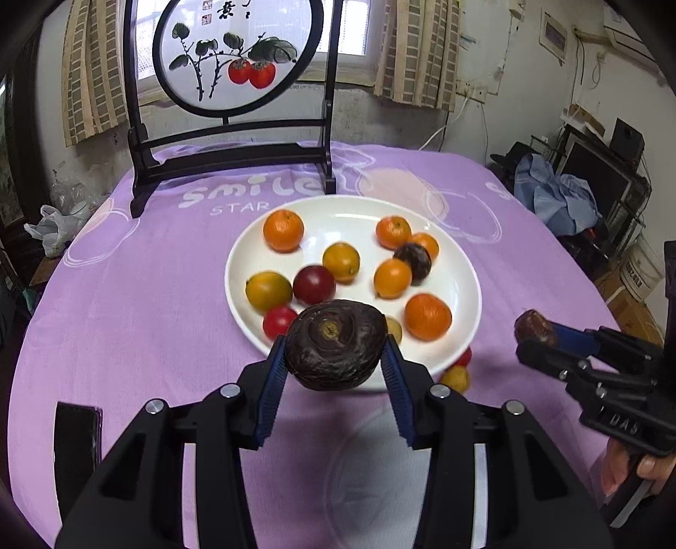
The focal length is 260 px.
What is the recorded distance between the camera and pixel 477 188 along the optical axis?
17.97 inches

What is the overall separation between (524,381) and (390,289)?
0.179m

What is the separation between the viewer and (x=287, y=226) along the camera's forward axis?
270 mm

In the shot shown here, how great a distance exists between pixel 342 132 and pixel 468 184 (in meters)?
0.700

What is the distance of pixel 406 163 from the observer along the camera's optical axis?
49.2 centimetres

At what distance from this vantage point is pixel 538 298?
10.83 inches

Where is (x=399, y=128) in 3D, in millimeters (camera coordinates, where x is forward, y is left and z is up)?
(979, -287, 656)

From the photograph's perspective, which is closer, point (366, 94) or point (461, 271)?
point (461, 271)

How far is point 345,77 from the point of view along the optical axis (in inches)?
30.87

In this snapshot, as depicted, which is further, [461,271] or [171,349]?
[461,271]

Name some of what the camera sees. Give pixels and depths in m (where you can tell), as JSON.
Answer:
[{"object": "dark brown water chestnut", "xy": [335, 344]}, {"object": "round persimmon painting", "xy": [230, 55]}, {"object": "white plate", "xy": [460, 270], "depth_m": 0.268}, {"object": "black phone", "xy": [78, 435]}, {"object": "small yellow fruit", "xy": [455, 378], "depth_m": 0.184}]

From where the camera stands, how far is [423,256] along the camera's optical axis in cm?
25.1

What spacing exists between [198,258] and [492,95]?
1.406m

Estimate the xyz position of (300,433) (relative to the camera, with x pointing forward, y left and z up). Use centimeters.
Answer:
(16.8, 2.5, -11.6)

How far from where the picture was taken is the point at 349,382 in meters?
0.099

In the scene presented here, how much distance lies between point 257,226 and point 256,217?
2.21 inches

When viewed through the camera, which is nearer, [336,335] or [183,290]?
[336,335]

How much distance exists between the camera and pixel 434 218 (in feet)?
1.204
